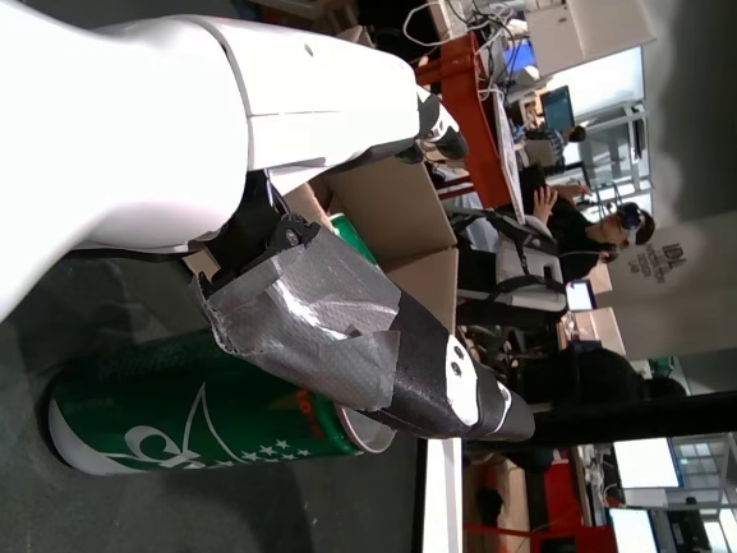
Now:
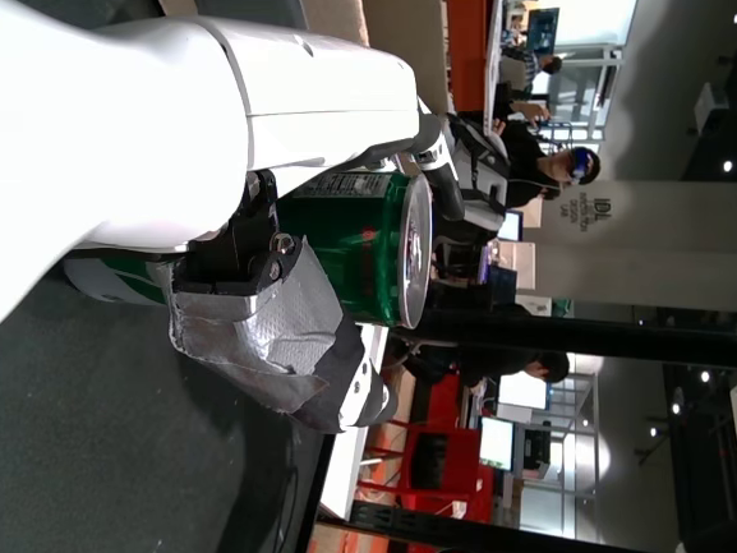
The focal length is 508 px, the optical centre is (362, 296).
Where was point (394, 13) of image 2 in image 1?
[375, 175]
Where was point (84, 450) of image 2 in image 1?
out of view
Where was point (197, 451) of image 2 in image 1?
out of view
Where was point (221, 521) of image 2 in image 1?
out of view
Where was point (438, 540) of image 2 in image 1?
out of view
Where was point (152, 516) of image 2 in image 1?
out of view
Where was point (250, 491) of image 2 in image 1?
out of view
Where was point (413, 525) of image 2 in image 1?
out of view
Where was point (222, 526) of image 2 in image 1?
out of view
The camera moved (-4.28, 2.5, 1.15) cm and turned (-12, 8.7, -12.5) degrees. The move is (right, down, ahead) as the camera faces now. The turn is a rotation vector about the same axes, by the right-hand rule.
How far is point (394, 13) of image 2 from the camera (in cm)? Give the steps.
Same point in image 1: (375, 175)
Lens distortion: small
Without the rotation = (375, 175) rotated by (12, -8.7, 12.5) degrees = (336, 52)
Shift in x = 336 - 394 = -58 px
Pixels from centre = 336 - 362 = -26 px
Depth = (focal length * move right - pixels from centre * move ahead) / shift = (508 * (-4.28) - (-26) * 1.15) / (-58) = (-2174.24 - (-29.9)) / (-58) = -2144.34 / (-58) = 37.0 cm
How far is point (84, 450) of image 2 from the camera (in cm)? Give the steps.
Same point in image 1: out of view, so can't triangulate
Depth ~ 20.2 cm
